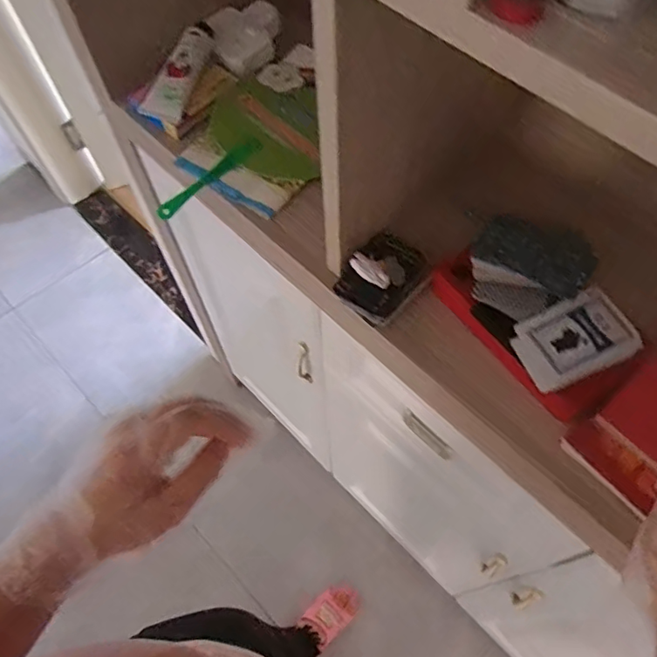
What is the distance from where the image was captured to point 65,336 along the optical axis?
1.672 meters

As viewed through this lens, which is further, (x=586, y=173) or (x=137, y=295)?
(x=137, y=295)

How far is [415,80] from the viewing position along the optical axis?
44.8 cm

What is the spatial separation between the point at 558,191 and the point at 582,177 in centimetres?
2.5

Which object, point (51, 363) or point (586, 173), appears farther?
point (51, 363)

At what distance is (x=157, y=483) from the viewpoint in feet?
1.030

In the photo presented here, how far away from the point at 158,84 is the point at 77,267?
3.857 ft

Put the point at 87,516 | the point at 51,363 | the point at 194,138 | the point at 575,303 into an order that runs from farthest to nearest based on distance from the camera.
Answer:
the point at 51,363, the point at 194,138, the point at 575,303, the point at 87,516

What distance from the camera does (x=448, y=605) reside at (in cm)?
122.8

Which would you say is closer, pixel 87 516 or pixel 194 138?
pixel 87 516

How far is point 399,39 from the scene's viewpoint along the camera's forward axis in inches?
15.93

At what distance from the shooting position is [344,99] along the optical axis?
1.367 ft

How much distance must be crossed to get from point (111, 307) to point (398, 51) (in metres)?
1.496

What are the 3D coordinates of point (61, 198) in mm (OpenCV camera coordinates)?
(-1012, -489, 2124)

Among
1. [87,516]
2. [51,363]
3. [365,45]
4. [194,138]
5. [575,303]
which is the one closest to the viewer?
[87,516]

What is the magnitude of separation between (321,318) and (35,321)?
968mm

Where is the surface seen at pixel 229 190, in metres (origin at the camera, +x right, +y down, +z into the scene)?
(-0.113, -0.158, 0.633)

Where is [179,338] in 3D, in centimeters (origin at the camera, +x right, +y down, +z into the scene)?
(-45.5, 3.3, 166.0)

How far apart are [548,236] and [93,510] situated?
42.7 centimetres

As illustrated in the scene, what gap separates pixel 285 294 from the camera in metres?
1.218

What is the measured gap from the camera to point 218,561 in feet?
4.512

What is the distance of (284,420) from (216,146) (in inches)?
31.75

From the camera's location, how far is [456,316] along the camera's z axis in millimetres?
522
